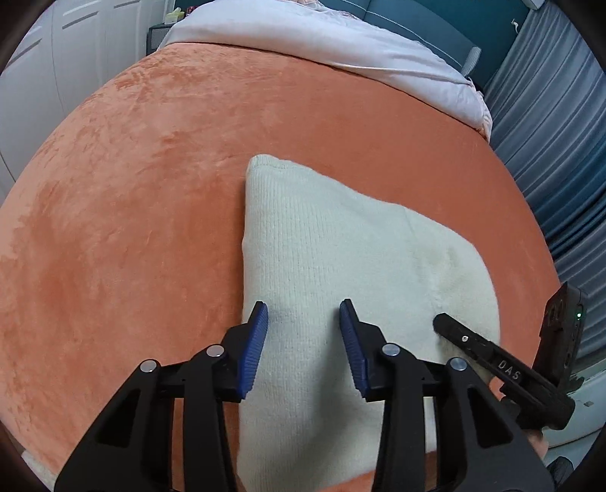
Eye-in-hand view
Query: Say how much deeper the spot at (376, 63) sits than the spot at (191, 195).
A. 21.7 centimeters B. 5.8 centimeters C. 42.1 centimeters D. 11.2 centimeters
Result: C.
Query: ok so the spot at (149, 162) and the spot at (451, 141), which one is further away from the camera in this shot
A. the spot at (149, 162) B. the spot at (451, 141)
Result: B.
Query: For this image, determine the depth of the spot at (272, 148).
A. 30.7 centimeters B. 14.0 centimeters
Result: A.
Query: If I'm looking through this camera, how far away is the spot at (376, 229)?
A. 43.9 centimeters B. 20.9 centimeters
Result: B.
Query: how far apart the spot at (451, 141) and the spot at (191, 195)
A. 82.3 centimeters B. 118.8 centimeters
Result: A.
